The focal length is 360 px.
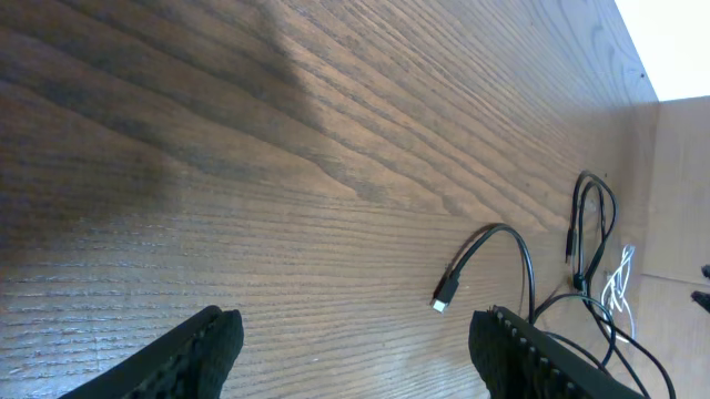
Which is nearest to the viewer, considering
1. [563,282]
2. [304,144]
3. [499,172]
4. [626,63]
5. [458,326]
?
[304,144]

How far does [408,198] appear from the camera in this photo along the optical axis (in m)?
0.224

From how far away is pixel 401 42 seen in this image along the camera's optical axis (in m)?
0.210

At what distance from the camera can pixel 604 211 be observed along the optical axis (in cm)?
54.6

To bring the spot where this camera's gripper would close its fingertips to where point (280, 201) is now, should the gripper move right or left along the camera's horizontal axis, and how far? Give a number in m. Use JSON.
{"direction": "left", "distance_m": 0.034}

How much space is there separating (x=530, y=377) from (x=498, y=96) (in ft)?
0.876

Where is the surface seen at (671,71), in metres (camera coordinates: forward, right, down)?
(0.715, 0.628, -0.257)

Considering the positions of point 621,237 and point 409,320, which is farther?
point 621,237

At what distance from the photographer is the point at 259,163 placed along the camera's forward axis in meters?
0.153

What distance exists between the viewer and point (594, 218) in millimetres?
515

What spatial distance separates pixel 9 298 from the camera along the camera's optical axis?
0.336 ft

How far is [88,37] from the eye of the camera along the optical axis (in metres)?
0.111

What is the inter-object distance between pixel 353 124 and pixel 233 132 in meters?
0.066

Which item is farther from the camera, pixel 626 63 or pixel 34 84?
pixel 626 63

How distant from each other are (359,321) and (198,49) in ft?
0.507

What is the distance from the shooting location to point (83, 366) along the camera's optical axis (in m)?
0.115

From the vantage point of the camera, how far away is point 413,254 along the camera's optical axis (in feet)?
0.756

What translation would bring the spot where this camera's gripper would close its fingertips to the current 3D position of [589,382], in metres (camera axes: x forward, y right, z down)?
(-0.037, 0.039, -0.004)

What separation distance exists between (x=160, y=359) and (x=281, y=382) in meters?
0.117

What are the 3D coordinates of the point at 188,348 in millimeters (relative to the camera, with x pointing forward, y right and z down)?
(74, -35, 31)

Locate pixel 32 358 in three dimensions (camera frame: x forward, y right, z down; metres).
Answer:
(0.107, -0.097, 0.048)

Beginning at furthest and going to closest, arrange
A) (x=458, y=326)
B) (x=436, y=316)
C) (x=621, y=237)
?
(x=621, y=237) > (x=458, y=326) > (x=436, y=316)

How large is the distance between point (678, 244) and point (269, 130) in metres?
0.976

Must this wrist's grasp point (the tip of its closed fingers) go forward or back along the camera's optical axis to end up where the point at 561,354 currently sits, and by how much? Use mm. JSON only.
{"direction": "back", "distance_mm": 28}

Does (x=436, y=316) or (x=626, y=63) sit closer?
(x=436, y=316)

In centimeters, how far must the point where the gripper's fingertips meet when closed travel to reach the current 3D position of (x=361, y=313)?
11.1

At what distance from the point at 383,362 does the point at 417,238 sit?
0.259ft
